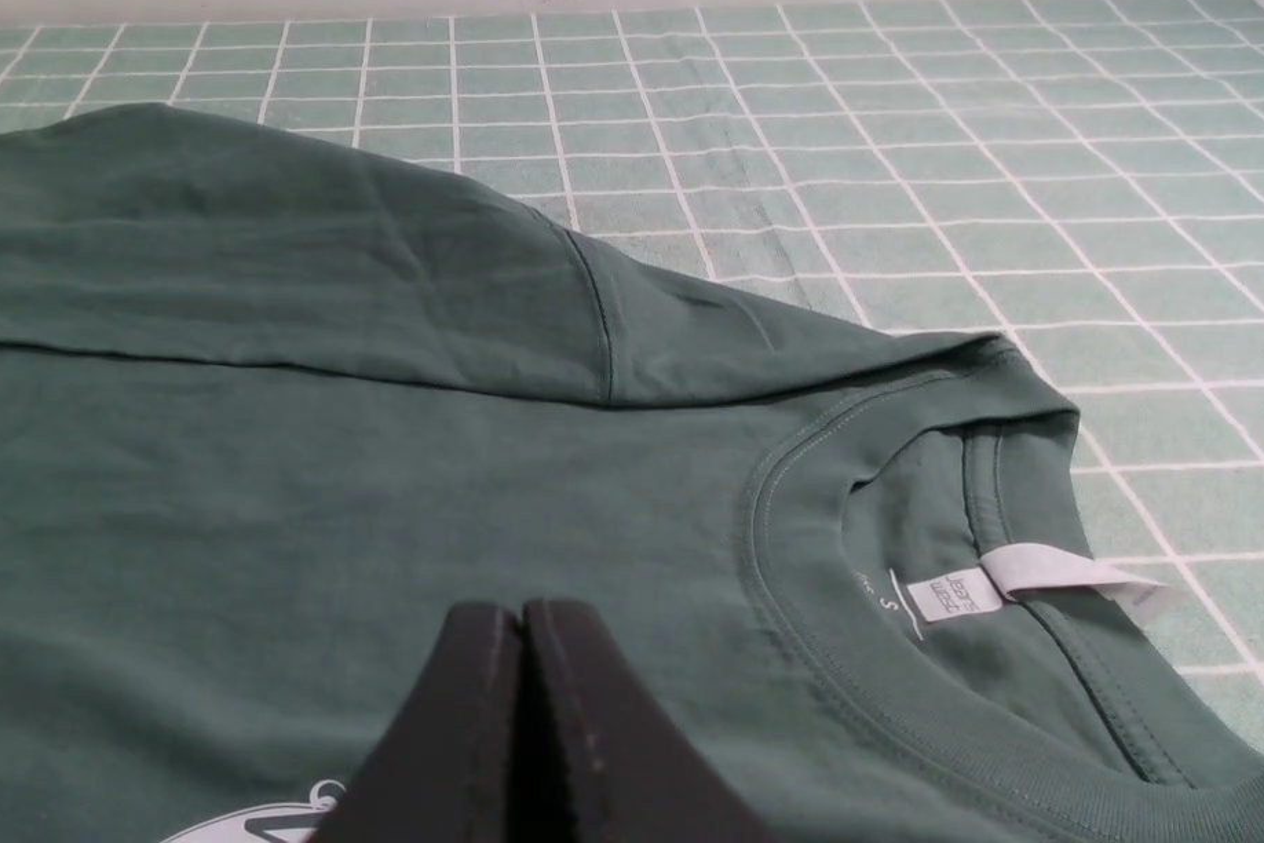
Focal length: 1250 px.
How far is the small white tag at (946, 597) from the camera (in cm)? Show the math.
Physical span ≈ 2.2 cm
Endpoints: (914, 605), (995, 586)
Span in pixels = √((995 − 914)² + (605 − 586)²) = 83 px
Depth = focal length × physical span ÷ span in pixels = 1250 × 2.2 ÷ 83 = 33.1 cm
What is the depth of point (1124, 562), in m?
0.343
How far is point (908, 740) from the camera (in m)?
0.291
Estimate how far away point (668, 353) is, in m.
0.430
